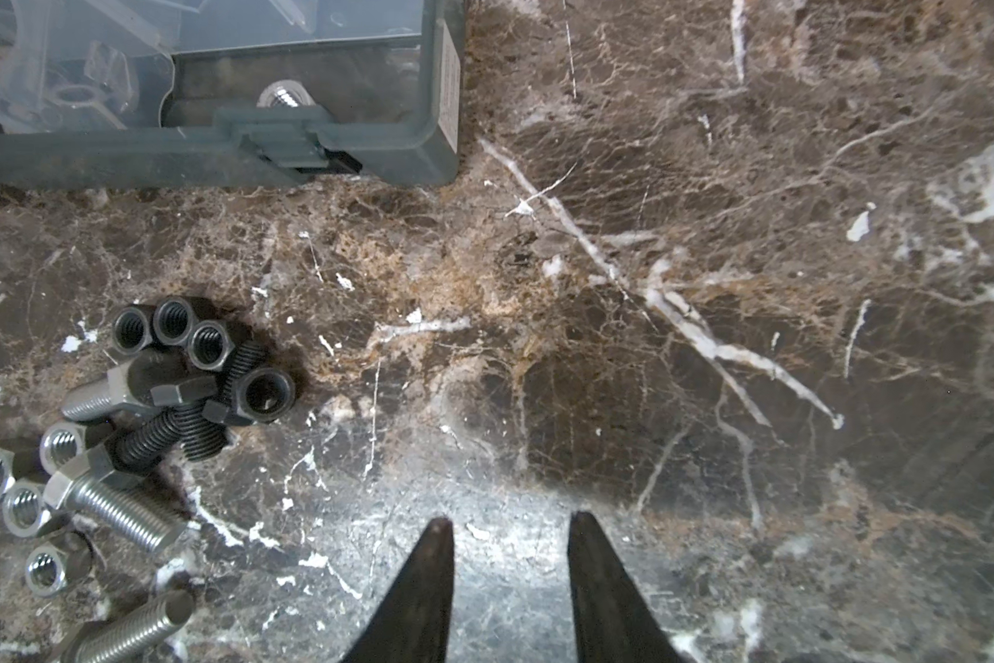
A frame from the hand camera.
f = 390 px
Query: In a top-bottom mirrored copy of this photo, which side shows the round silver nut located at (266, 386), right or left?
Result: left
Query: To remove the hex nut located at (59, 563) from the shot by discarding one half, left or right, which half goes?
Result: left
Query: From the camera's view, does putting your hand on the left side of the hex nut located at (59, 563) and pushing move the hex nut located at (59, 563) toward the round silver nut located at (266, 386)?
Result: yes
